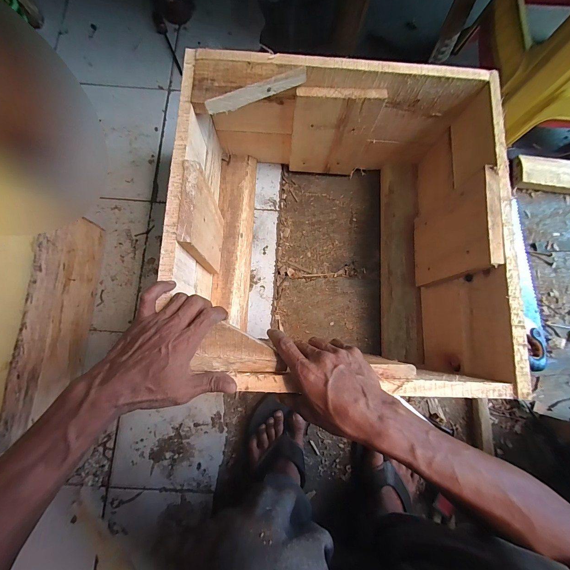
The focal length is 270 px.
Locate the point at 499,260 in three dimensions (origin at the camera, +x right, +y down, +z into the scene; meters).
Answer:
(0.294, -0.033, 0.372)

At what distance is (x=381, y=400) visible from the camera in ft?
0.94

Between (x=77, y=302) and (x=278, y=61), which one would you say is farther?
(x=77, y=302)

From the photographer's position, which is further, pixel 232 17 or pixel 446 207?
pixel 232 17

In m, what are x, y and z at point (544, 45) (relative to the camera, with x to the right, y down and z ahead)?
(0.466, -0.429, 0.489)

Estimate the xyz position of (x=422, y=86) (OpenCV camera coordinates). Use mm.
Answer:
(220, -317, 436)

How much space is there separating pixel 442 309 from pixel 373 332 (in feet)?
0.48

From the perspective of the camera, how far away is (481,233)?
390 millimetres

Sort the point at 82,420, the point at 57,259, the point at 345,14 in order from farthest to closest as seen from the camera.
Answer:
the point at 345,14, the point at 57,259, the point at 82,420

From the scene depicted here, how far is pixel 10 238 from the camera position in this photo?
1.260ft

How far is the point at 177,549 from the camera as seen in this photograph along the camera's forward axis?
1.562ft

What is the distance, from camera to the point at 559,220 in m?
0.63

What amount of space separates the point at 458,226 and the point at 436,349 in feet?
0.74

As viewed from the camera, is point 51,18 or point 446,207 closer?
point 446,207

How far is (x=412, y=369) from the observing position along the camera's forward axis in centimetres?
34.0

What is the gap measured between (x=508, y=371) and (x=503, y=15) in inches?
27.67

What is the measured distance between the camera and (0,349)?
14.88 inches

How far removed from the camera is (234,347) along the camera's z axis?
34.1 centimetres

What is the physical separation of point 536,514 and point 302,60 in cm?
59.9

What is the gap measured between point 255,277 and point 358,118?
0.36m

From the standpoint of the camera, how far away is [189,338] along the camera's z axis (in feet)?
1.00

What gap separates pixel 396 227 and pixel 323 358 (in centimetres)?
41.2

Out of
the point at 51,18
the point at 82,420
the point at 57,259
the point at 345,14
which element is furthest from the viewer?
the point at 51,18
